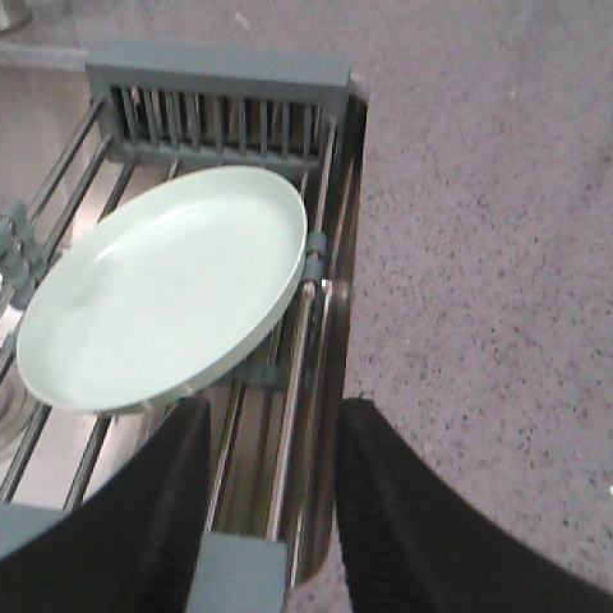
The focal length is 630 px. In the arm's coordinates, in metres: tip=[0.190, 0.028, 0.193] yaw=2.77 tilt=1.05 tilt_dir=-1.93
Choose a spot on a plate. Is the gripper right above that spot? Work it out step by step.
Plate: at (169, 287)
Spot straight below the gripper: (273, 592)
Offset right in the picture: about -0.063 m
Offset up in the picture: about 0.184 m
Picture right, in the arm's axes = (cos(yaw), sin(yaw)) = (cos(2.77), sin(2.77)) = (-0.932, 0.363)
Picture up, in the arm's axes = (-sin(yaw), cos(yaw)) = (-0.363, -0.932)
Move = offset right * picture right + offset up * picture up = -0.063 * (-0.932, 0.363) + 0.184 * (-0.363, -0.932) = (-0.008, -0.194) m
Goal = tip + move = (0.190, 0.028) + (-0.008, -0.194) = (0.182, -0.166) m
Distance to move = sqrt((-0.008)^2 + (-0.194)^2) = 0.194 m
Lined up (within 0.02 m)? 0.194 >= 0.02, so no
